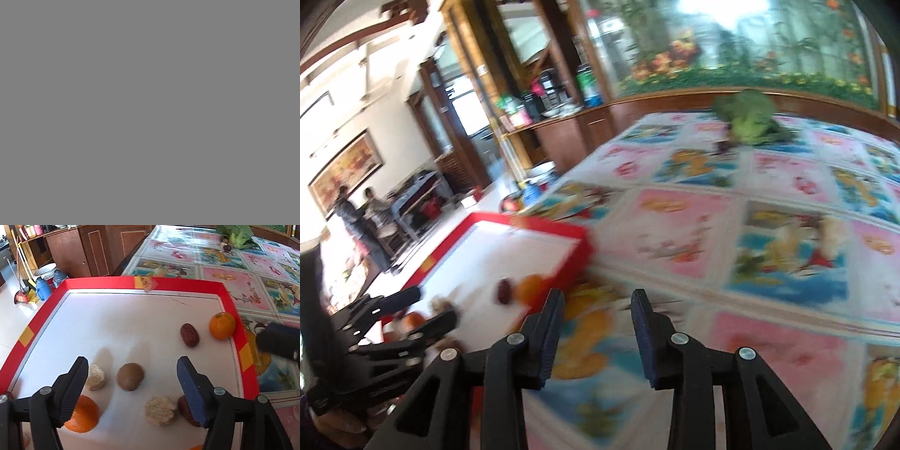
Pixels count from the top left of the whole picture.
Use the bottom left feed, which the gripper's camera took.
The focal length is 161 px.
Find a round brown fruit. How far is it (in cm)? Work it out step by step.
Pixel: (131, 377)
Edges: (118, 370), (140, 383)
Apparent span = √((140 - 118)² + (383 - 370)²) = 26 px
Physical span ≈ 2.1 cm
Distance = focal length · physical span / apparent span = 161 · 2.1 / 26 = 13.0 cm
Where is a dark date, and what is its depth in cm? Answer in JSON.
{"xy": [183, 407], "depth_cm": 10.7}
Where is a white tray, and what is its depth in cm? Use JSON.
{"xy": [133, 316], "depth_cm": 20.4}
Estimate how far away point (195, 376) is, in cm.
8.3
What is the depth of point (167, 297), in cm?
22.3
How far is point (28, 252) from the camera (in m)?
1.444
